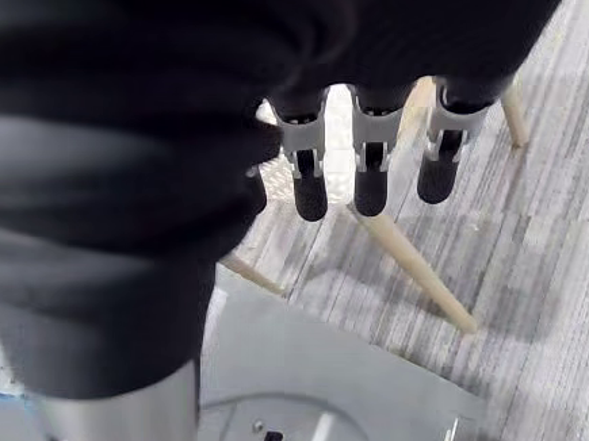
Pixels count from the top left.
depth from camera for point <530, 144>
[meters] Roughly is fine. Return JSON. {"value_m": 0.73}
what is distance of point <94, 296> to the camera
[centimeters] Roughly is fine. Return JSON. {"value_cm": 5}
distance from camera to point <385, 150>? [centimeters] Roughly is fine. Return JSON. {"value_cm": 17}
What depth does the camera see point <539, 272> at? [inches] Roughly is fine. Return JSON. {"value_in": 24}
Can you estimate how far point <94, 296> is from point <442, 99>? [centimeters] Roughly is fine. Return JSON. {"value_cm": 11}
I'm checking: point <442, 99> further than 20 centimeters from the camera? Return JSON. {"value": false}
